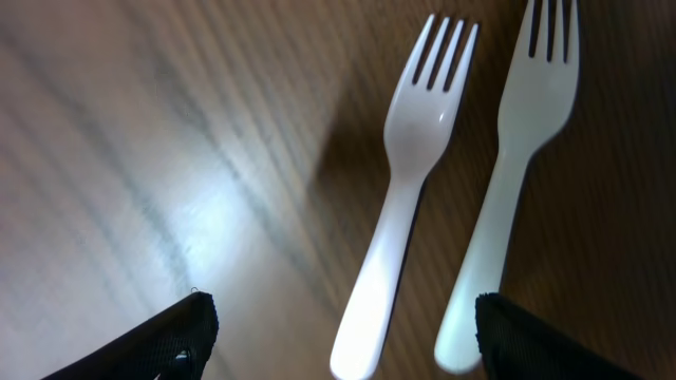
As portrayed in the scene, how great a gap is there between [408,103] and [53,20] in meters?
0.137

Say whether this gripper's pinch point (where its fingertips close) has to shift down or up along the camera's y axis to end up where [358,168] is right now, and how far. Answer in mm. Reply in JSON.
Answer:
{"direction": "up", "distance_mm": 43}

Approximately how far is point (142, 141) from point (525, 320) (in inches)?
5.73

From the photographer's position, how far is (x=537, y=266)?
151mm

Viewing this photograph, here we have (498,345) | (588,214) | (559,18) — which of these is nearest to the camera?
(498,345)

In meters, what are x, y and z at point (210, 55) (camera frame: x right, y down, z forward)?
(-0.050, -0.052, 0.130)

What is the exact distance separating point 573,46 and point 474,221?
7.6 cm

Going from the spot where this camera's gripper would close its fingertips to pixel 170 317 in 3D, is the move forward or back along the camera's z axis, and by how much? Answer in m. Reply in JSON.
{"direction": "back", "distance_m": 0.018}

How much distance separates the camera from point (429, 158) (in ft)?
0.454

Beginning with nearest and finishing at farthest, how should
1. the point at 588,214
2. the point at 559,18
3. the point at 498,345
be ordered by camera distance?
the point at 498,345 < the point at 559,18 < the point at 588,214

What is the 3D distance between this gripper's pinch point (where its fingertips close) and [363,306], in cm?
6.2

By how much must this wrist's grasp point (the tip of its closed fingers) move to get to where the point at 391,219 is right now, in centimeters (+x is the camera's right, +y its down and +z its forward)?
(2.2, -2.2, 4.6)

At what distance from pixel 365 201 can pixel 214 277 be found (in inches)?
3.01

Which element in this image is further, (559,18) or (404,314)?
(404,314)

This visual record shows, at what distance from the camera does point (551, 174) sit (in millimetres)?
140

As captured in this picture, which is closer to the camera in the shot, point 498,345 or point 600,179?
point 498,345

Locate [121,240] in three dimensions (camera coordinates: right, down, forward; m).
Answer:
(-0.097, 0.022, 0.150)

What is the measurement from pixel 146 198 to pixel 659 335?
0.241 meters

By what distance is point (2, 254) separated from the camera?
153mm

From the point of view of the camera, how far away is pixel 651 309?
156 millimetres

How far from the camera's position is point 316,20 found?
0.126m

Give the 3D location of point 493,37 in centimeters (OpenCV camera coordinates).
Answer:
(5.7, -5.7, 12.7)

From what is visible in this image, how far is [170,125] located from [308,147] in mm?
56

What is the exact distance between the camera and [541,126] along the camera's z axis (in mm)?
134

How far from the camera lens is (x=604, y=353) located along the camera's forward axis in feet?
0.534

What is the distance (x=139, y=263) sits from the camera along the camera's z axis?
0.153 metres
